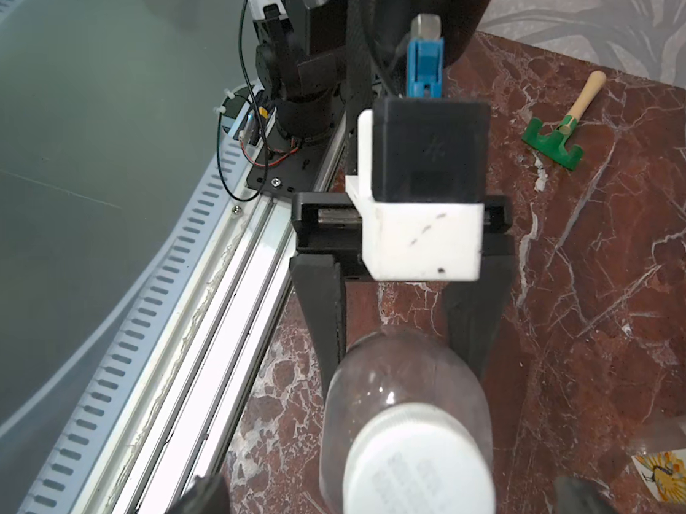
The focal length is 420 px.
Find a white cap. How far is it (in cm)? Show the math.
Location: (420, 492)
Endpoints: (343, 497), (494, 497)
Apparent span = 494 - 343 = 151 px
True span ≈ 3.8 cm
Distance from the camera = focal length * true span / apparent span = 420 * 3.8 / 151 = 10.6 cm
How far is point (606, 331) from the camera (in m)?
0.433
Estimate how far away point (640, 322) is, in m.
0.440
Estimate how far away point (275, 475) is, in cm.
35.5
